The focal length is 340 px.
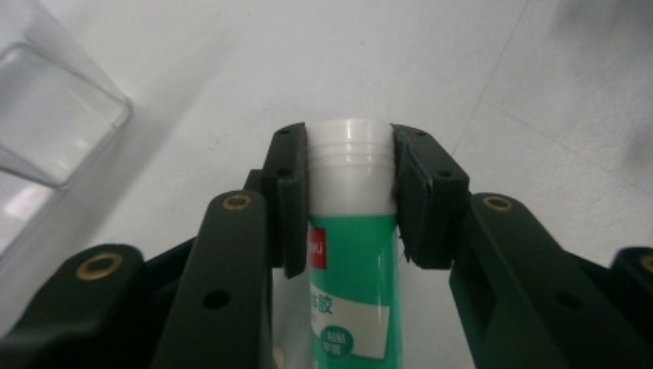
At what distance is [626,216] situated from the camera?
0.147 m

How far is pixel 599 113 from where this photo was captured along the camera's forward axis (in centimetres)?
16.0

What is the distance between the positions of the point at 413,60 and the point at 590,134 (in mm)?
90

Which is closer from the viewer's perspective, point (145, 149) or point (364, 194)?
point (364, 194)

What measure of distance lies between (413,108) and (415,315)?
0.286ft

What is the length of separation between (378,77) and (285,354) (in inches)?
4.71

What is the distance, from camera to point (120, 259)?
61mm

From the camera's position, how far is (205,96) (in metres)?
0.140

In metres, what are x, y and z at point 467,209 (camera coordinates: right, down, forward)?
(0.032, 0.006, 0.076)

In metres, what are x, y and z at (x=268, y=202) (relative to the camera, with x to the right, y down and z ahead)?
(-0.014, 0.004, 0.080)

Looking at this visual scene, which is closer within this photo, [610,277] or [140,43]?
[610,277]

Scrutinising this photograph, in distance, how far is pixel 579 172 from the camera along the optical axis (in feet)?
0.492

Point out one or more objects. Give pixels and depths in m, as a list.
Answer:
- glue stick (351, 254): 0.078 m

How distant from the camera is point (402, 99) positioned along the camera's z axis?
0.491 ft

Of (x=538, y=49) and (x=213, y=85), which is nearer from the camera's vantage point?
(x=213, y=85)

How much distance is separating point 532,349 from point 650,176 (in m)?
0.159

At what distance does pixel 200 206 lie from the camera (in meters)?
0.129

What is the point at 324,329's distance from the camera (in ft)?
0.257
